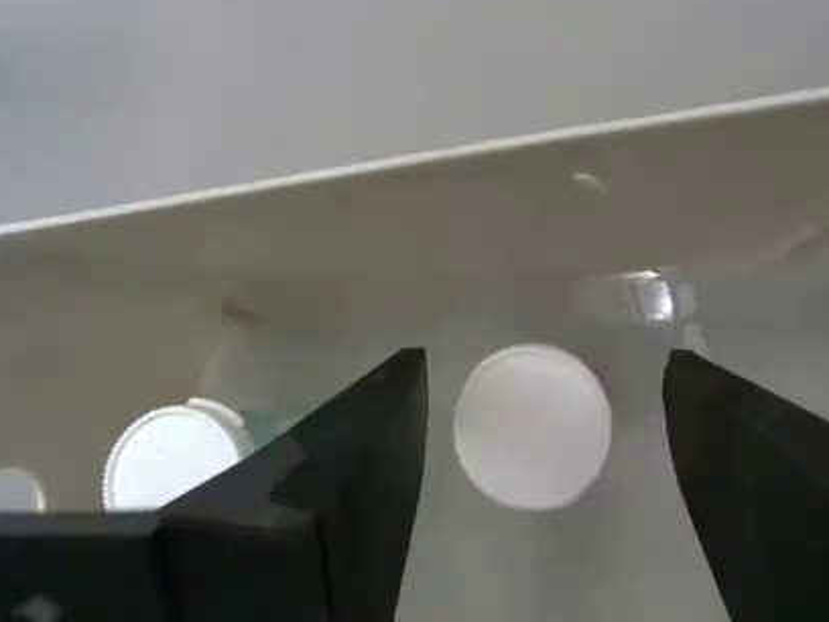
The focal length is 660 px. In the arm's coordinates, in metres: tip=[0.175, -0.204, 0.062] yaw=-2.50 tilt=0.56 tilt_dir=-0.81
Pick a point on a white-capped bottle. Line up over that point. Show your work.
White-capped bottle: at (531, 427)
Spot straight below the gripper: (548, 376)
Gap right in the picture ~ -0.003 m
Gap up in the picture ~ -0.009 m
Picture right, in the arm's axes = (cos(yaw), sin(yaw)) = (cos(-2.50), sin(-2.50)) = (-0.801, -0.598)
Picture up, in the arm's axes = (-sin(yaw), cos(yaw)) = (0.598, -0.801)
Move = gap right * picture right + gap up * picture up = -0.003 * (-0.801, -0.598) + (-0.009) * (0.598, -0.801) = (-0.003, 0.009) m
New position = tip + move = (0.175, -0.204) + (-0.003, 0.009) = (0.172, -0.195) m
Distance to move = sqrt((-0.003)**2 + 0.009**2) = 0.009 m
Lined up before the move (within 0.02 m)? 0.009 < 0.02, so yes
